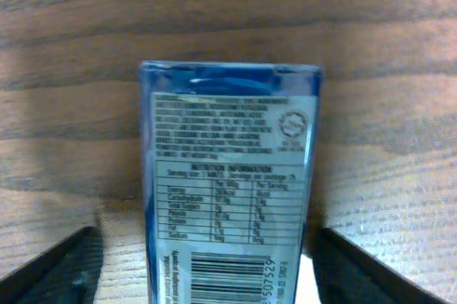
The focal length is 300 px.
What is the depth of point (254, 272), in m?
0.073
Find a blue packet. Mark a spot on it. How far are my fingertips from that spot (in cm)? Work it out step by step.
Where the fingertips would meet: at (201, 243), depth ≈ 9.5 cm
Blue packet: at (231, 112), depth ≈ 6.3 cm
Forward = object depth - fingertip depth = 6.3 - 9.5 = -3.2 cm
Right of the fingertips ≈ 0.6 cm
Down from the fingertips ≈ -3.9 cm
Straight-line distance = sqrt(forward^2 + right^2 + down^2) = sqrt((-3.2)^2 + 0.6^2 + (-3.9)^2) = 5.1 cm
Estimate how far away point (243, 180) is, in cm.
6.6
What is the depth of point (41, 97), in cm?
8.8
